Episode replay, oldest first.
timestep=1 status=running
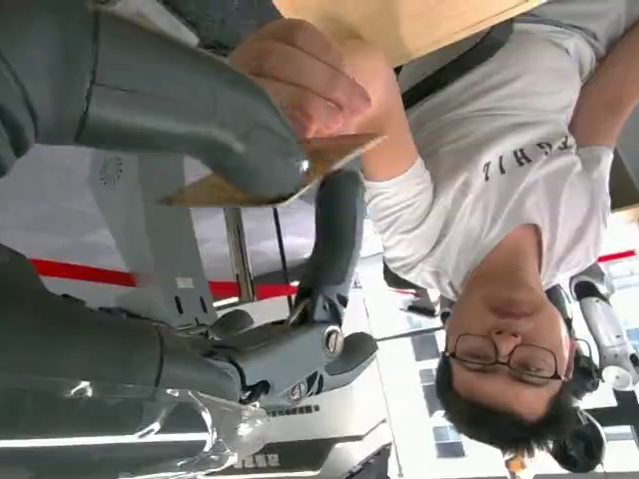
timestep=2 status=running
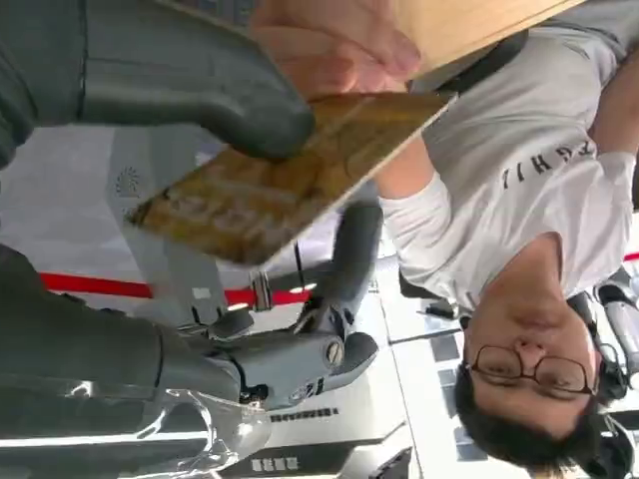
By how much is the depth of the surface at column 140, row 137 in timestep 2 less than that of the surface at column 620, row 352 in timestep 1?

20.3 cm

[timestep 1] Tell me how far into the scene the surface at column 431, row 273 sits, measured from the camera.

73.6 cm

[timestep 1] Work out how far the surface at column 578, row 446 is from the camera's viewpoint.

150.7 cm

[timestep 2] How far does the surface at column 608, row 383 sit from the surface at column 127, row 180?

157.9 cm

